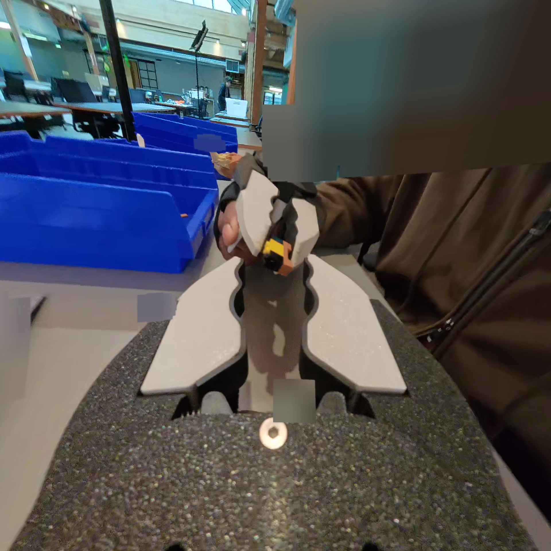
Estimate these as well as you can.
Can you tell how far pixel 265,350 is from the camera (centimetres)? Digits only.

21.1

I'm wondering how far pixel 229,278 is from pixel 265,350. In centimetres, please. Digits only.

12.5

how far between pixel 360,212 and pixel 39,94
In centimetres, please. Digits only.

631.6

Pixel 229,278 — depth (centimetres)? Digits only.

10.6

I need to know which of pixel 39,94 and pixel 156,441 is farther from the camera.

pixel 39,94

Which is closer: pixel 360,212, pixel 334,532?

pixel 334,532

